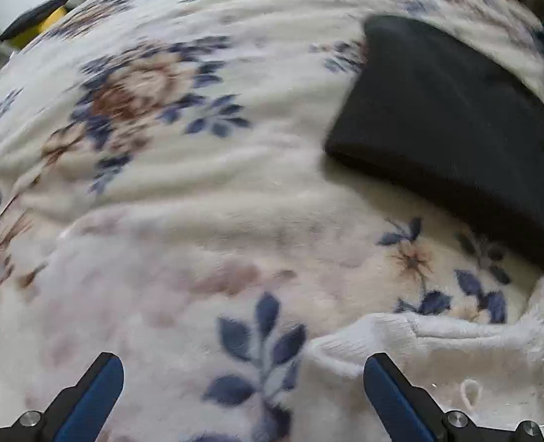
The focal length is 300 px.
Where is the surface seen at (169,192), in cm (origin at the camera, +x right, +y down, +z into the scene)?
(-6.7, -2.0, 18.9)

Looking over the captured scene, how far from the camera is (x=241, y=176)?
192 mm

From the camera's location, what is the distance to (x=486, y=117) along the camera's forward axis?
19.0 centimetres

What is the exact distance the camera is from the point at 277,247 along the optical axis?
6.71 inches

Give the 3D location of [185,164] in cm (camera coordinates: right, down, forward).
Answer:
(-5.8, -4.0, 19.7)

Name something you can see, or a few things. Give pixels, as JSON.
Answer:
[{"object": "folded black garment", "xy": [466, 140]}, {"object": "blanket", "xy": [166, 154]}]

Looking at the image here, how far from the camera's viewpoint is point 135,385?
0.431ft

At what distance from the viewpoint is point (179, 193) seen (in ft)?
0.616

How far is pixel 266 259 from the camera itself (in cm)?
16.7

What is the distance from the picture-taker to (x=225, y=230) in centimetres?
17.3

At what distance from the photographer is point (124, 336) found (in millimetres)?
147
